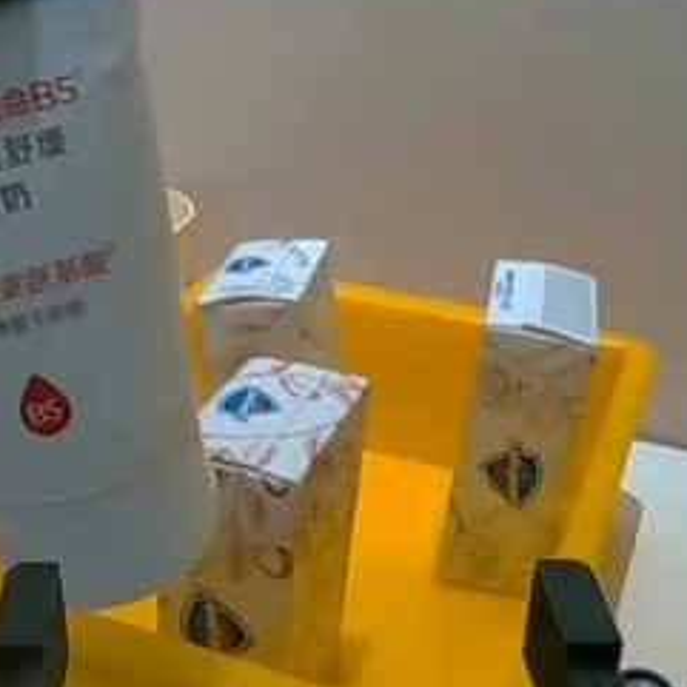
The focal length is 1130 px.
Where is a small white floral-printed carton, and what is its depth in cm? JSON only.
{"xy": [540, 360], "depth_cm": 34.2}
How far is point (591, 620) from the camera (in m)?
0.159
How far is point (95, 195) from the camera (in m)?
0.192
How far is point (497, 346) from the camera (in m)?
0.345
